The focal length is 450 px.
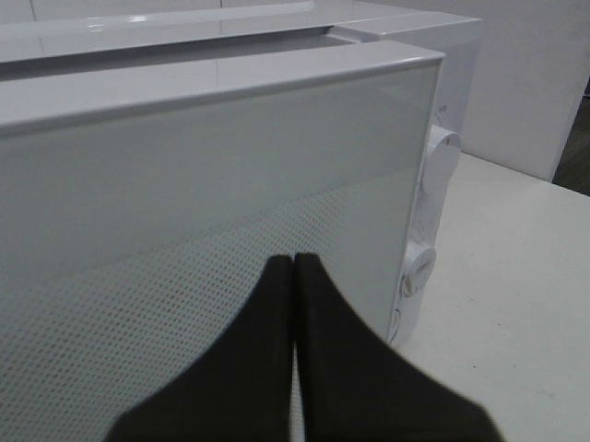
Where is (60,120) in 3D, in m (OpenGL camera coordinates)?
(-0.048, 0.017, -0.095)

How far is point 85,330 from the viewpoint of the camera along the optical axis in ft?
0.383

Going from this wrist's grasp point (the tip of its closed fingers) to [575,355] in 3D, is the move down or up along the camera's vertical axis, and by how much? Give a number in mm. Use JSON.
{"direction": "down", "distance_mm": 93}

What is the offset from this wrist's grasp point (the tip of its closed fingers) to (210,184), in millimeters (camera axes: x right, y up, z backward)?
(-22, 36, -2)

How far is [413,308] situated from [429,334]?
0.044m

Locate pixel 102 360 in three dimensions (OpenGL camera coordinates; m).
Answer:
(-0.051, -0.043, -0.123)

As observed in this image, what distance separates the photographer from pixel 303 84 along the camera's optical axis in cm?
12.8

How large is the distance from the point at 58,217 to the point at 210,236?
4.0 cm

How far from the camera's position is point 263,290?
9.8cm

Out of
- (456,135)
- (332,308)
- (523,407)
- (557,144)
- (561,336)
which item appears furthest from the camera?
(557,144)

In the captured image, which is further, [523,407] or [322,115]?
[523,407]

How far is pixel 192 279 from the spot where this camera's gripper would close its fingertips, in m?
0.032

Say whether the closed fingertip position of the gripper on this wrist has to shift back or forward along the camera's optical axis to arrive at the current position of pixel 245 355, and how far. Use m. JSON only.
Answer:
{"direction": "back", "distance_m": 0.047}

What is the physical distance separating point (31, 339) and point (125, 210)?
0.123ft

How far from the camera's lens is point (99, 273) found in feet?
0.372

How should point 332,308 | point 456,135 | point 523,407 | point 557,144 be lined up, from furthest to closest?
point 557,144 > point 523,407 > point 456,135 > point 332,308

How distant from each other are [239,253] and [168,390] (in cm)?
7.5

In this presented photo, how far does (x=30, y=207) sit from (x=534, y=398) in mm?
357

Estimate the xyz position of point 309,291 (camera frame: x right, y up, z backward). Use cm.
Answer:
(0.3, -1.9, -9.6)

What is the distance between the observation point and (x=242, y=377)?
6.7 centimetres

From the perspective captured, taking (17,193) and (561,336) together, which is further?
(561,336)

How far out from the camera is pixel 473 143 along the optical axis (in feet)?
2.148

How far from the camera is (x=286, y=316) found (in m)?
0.089

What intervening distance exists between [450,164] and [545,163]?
0.435 meters

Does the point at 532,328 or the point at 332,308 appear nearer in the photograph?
the point at 332,308

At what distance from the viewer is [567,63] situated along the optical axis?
537 mm

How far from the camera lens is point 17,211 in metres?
0.097
